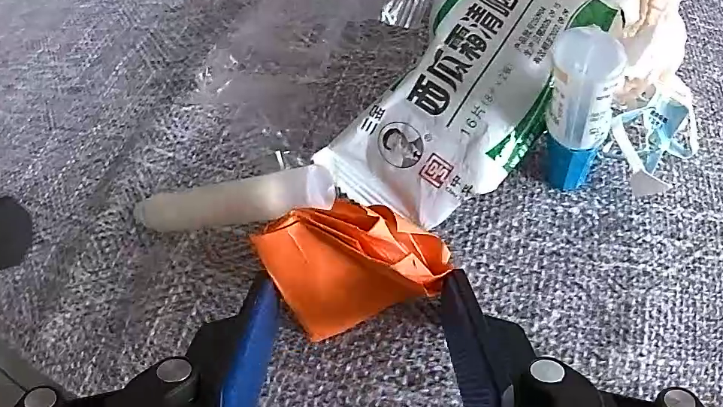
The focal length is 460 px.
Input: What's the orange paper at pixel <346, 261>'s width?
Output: Roughly 4.0 centimeters.
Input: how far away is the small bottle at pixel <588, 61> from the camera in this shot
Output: Estimated at 10.1 centimeters.
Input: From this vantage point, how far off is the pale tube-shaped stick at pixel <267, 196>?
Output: Around 13.2 centimeters.
